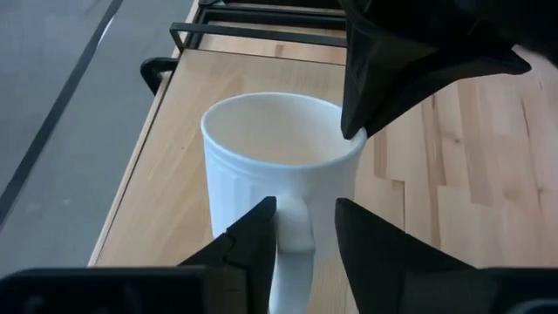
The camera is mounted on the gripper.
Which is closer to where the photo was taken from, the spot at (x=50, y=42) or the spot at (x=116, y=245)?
spot at (x=116, y=245)

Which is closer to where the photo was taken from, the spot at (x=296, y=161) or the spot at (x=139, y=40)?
spot at (x=296, y=161)

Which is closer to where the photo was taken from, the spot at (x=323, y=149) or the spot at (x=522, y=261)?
spot at (x=323, y=149)

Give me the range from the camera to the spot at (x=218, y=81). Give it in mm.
300

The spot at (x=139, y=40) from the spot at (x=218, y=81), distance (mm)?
1758

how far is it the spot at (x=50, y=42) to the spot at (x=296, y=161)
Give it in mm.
2271

